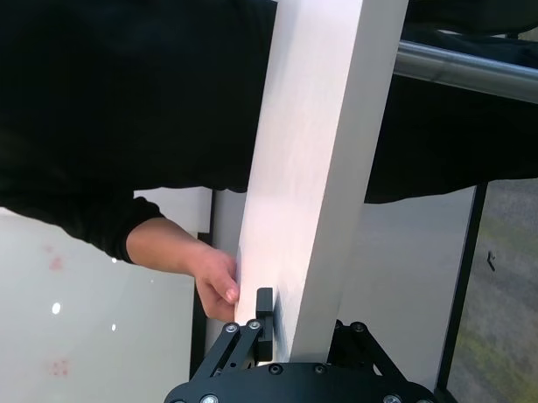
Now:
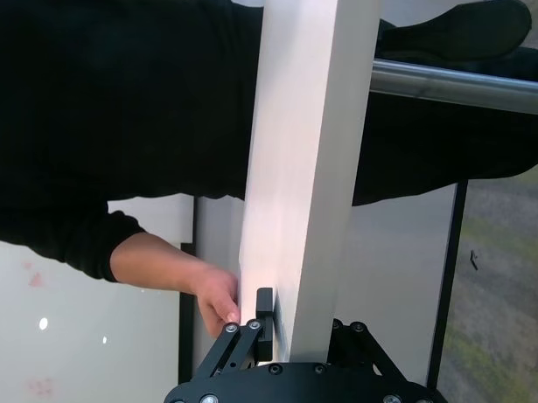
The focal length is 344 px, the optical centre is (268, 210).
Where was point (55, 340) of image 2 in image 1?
[72, 323]
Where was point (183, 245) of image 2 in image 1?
[200, 234]
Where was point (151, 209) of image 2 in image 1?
[172, 198]
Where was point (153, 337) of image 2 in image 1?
[167, 325]
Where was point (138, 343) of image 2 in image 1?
[152, 329]
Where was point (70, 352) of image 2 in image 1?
[86, 336]
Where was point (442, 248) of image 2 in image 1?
[458, 248]
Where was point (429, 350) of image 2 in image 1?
[440, 349]
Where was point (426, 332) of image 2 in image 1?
[438, 332]
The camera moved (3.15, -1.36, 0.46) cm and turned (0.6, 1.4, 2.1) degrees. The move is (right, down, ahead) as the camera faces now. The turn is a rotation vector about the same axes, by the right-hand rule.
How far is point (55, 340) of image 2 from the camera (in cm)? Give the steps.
Same point in image 1: (72, 323)
Lens distortion: small
With the camera's turn undone = (72, 323) rotated by (-0.6, -1.4, -2.1) degrees = (64, 336)
Parallax in x = 64 − 55 = 9 px, too small to triangulate
Depth ≈ 128.4 cm
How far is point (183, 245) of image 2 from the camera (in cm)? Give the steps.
Same point in image 1: (200, 234)
Lens distortion: small
With the camera's turn undone = (200, 234) rotated by (-0.6, -1.4, -2.1) degrees = (192, 240)
Parallax in x = 192 − 183 = 9 px, too small to triangulate
Depth ≈ 126.0 cm
